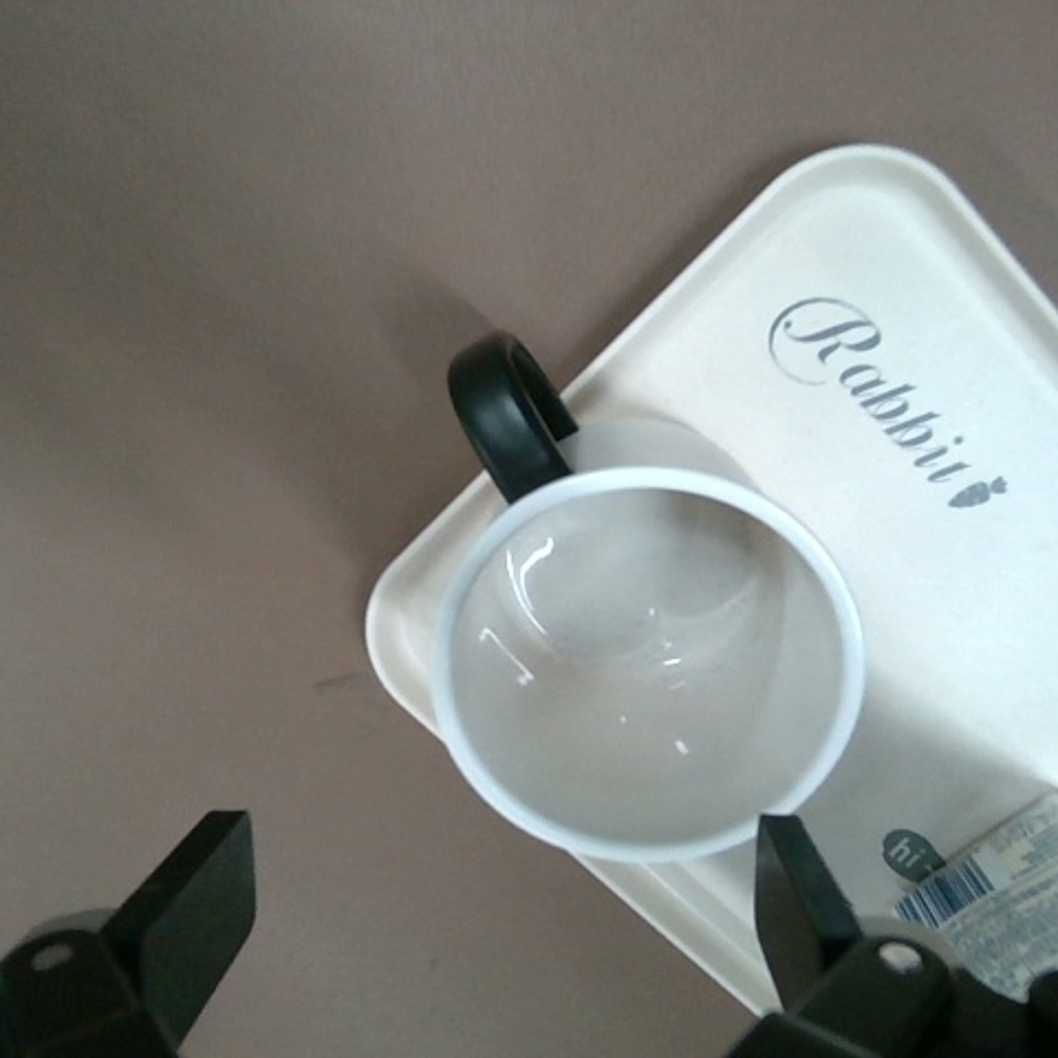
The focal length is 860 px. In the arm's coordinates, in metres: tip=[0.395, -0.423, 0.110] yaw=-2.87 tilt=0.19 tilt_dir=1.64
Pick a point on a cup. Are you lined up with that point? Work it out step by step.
Cup: pixel (646, 671)
Where the gripper would land: (539, 634)
Offset right in the image ≈ 0.034 m
Offset up in the image ≈ -0.015 m
Image right, in the arm's axes = (cos(yaw), sin(yaw)) = (cos(-2.87), sin(-2.87)) = (-0.963, -0.268)
Image up, in the arm's axes = (-sin(yaw), cos(yaw)) = (0.268, -0.963)
Move = offset right × image right + offset up × image up = 0.034 × (-0.963, -0.268) + (-0.015) × (0.268, -0.963) = (-0.037, 0.005) m
Target = tip + move = (0.395, -0.423) + (-0.037, 0.005) = (0.358, -0.418) m
Distance to move = √((-0.037)² + 0.005²) = 0.037 m
Lined up (within 0.02 m)? 0.037 ≥ 0.02, so no
